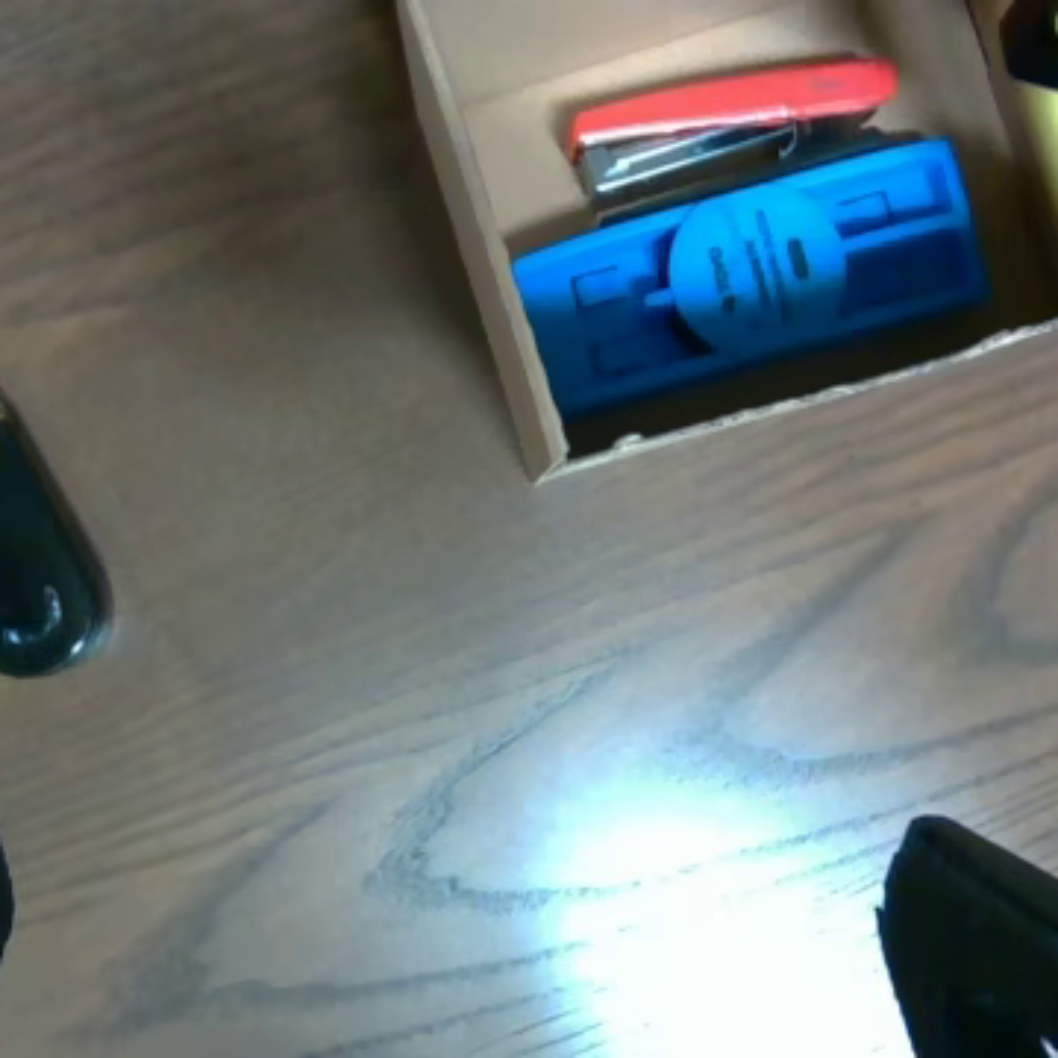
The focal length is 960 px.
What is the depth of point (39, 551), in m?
0.312
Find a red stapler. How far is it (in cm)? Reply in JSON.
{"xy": [674, 133], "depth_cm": 30.2}
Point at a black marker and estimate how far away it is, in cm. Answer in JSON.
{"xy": [33, 606], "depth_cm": 31.1}
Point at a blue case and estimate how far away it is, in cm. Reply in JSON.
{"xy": [824, 254], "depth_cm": 29.0}
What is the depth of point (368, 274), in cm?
32.6
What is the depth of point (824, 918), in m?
0.318
